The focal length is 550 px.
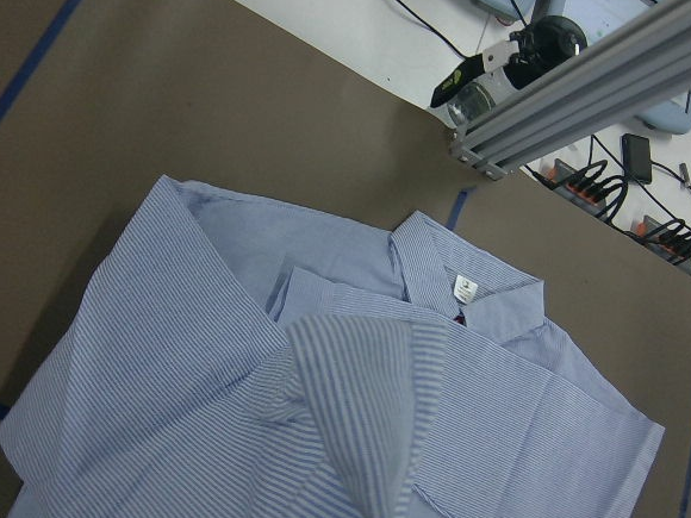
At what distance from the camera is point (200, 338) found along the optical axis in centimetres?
43.3

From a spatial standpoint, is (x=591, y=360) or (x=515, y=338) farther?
(x=591, y=360)

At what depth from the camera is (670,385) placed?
657 millimetres

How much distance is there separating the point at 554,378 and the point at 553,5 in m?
0.54

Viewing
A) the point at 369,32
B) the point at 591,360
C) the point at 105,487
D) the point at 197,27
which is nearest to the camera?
the point at 105,487

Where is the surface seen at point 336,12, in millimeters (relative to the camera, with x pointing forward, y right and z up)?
(690, -11, 307)

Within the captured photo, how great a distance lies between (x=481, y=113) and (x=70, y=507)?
0.48 m

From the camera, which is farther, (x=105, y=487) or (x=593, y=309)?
(x=593, y=309)

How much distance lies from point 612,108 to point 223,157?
32.9 cm

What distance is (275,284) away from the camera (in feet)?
1.60

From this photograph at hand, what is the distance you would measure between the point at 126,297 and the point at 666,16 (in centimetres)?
42.5

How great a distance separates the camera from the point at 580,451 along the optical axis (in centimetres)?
58.4

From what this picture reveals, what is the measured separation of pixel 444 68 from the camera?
74.2 centimetres

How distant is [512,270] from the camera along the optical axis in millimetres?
593

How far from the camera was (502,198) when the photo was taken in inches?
23.85

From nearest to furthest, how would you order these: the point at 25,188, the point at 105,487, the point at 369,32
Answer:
the point at 105,487 < the point at 25,188 < the point at 369,32

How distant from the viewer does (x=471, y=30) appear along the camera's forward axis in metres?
0.77

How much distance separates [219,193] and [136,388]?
0.583 ft

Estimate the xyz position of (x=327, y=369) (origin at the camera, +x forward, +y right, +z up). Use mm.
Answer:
(185, -6, -37)

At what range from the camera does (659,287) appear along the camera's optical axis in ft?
2.22

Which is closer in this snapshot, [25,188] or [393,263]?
[25,188]

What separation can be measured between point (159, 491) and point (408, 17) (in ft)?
2.08

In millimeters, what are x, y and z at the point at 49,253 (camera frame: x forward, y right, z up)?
(426, -228, 5)
